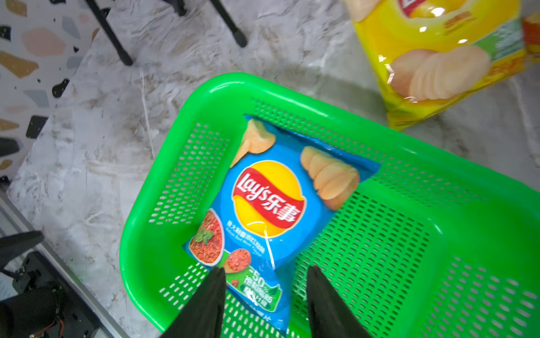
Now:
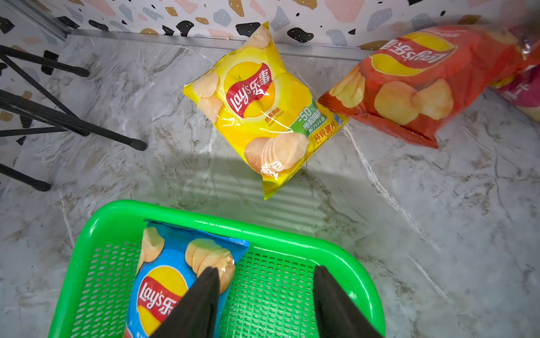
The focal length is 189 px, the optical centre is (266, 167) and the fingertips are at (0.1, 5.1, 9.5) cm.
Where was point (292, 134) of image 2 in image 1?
[476, 52]
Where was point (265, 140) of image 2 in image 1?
[430, 54]
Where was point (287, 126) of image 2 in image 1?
[472, 40]
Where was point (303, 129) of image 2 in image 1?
[492, 50]
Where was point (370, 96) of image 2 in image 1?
out of view
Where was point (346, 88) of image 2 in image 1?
out of view
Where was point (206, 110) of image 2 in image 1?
[355, 3]
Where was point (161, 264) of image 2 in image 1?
[270, 159]
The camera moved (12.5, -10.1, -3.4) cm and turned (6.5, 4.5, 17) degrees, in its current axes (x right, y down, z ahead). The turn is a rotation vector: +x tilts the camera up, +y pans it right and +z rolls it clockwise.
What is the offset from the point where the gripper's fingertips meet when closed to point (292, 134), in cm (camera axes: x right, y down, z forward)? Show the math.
Match in image 1: (476, 52)
Lens distortion: small
With the camera's turn undone = (476, 52) rotated by (-6.5, -4.5, -17) degrees = (400, 40)
Parallax in x = 400 - 292 = 108 px
Pixels from centre = 400 - 266 = 134 px
Depth = (focal length * move right - pixels from centre * move ahead) / parallax = (189 * 12.5 - 134 * (-3.4)) / 108 = (2362.5 - (-455.6)) / 108 = 2818.1 / 108 = 26.1 cm
Right of the camera ~ 3.7 cm
Down from the camera ~ -4.3 cm
Offset = (right, down, depth) - fingertips = (3.7, -4.3, 26.1) - (0.1, 5.1, 9.5) = (3.6, -9.4, 16.6) cm
Would the fingertips close on that exact spot? no
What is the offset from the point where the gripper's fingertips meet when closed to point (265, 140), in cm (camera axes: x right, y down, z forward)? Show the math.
Match in image 1: (430, 54)
Lens distortion: small
With the camera's turn undone = (430, 54) rotated by (-6.5, -4.5, -17) degrees = (365, 51)
Parallax in x = 365 - 265 = 100 px
Pixels from centre = 365 - 266 = 99 px
Depth = (focal length * move right - pixels from centre * move ahead) / parallax = (189 * 12.5 - 99 * (-3.4)) / 100 = (2362.5 - (-336.6)) / 100 = 2699.1 / 100 = 27.0 cm
Right of the camera ~ -0.1 cm
Down from the camera ~ -3.6 cm
Offset = (right, down, depth) - fingertips = (-0.1, -3.6, 27.0) - (0.1, 5.1, 9.5) = (-0.2, -8.7, 17.5) cm
Would the fingertips close on that exact spot? no
